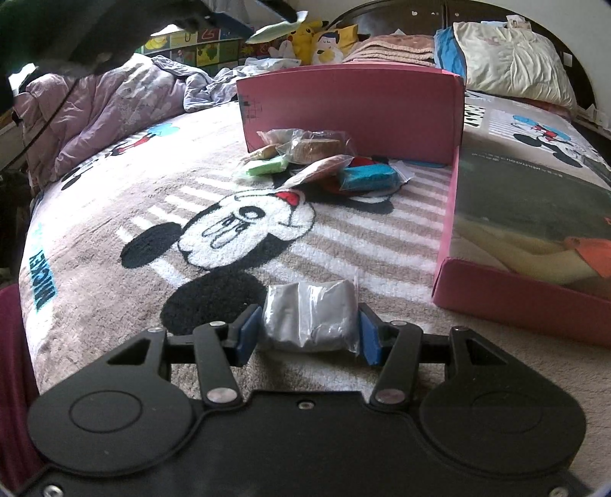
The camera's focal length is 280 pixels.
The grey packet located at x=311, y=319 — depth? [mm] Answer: 120 millimeters
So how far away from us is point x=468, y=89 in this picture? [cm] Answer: 86.9 centimeters
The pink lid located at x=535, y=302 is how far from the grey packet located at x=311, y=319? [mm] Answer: 114 millimeters
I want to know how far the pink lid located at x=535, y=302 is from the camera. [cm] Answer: 10.8 centimeters
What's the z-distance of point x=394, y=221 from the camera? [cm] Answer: 20.5 centimeters
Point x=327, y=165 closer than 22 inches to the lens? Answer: Yep
